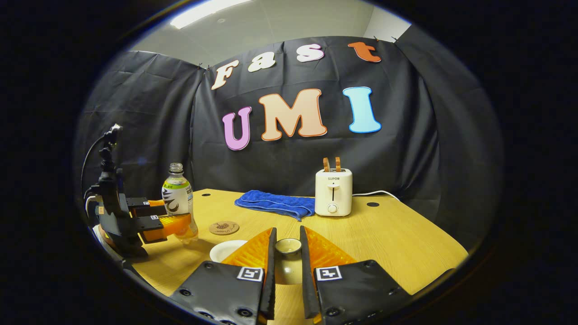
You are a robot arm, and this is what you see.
d(point (279, 250), the lid seen at (288, 246)) ... 0.009m
point (210, 131) range from camera ... 1.048m
3D dist point (307, 83) to point (284, 158) ... 0.578m
farther object (the lid seen at (288, 246) | point (307, 83)) ... point (307, 83)
point (210, 131) to point (215, 121) dist ... 0.101m
farther item, point (279, 250) vs point (267, 100) ... point (267, 100)
distance from camera to point (296, 247) ... 0.111m
